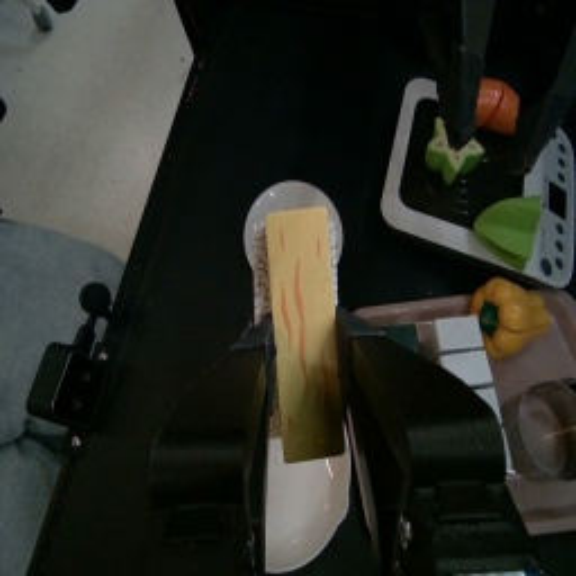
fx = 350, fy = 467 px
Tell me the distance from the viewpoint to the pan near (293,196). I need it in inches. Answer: 14.4
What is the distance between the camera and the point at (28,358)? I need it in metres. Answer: 0.436
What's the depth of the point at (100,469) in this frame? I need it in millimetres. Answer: 285
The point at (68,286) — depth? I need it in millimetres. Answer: 471
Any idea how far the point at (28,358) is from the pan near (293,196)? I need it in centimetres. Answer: 36.5
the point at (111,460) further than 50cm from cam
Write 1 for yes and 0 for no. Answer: 0
